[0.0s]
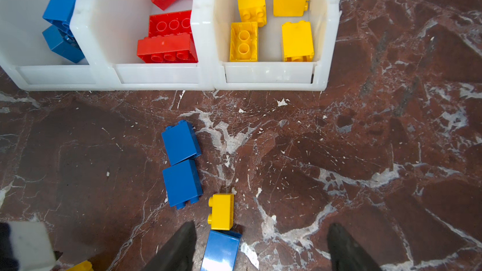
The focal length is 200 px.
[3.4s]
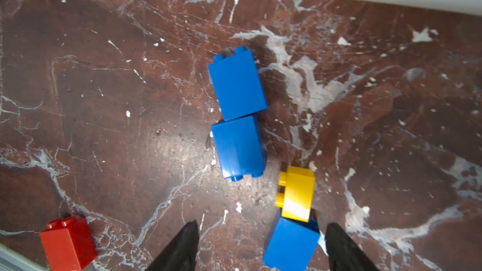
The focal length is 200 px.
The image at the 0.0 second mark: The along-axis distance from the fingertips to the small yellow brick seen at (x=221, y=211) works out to 0.078 m.
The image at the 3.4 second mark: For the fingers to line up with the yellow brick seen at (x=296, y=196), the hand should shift 0.028 m to the right.
